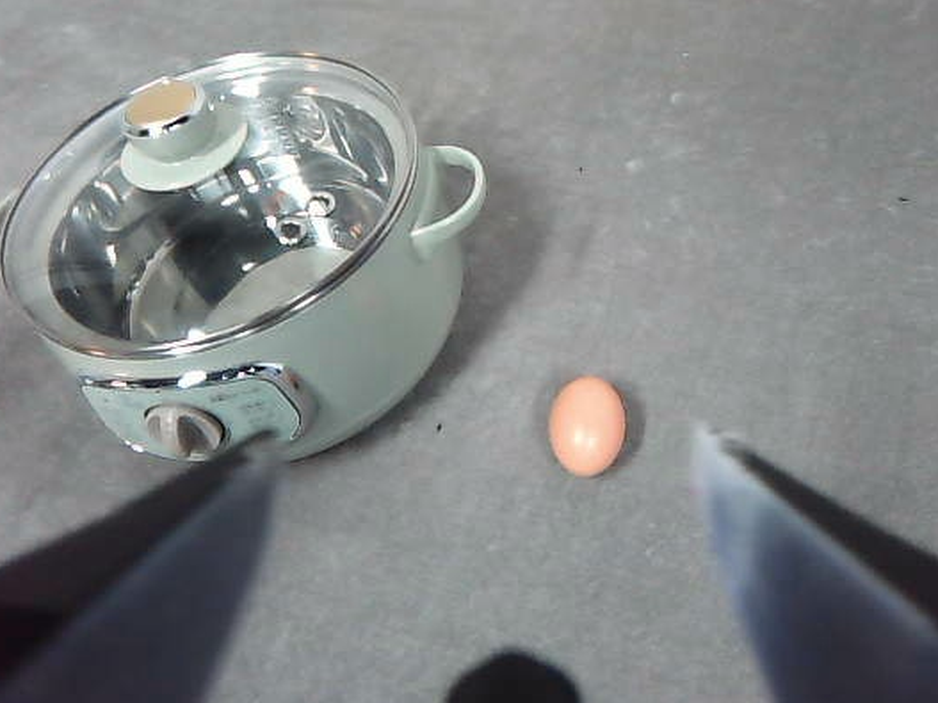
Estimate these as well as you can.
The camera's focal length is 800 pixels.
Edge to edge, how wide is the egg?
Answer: 44 mm
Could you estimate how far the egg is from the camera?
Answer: 438 mm
